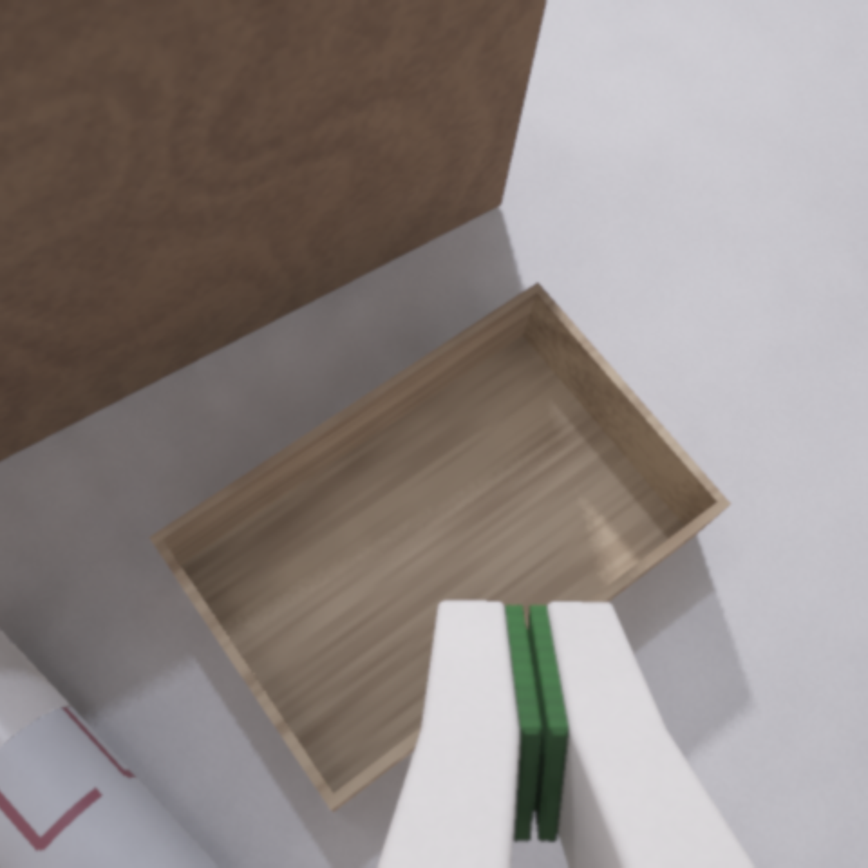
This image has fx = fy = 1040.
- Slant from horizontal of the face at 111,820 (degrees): 32
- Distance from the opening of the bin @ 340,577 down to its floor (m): 0.016
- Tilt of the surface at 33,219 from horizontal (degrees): 90
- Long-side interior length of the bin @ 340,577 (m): 0.072
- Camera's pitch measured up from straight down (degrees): 21
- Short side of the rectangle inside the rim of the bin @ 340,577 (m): 0.045
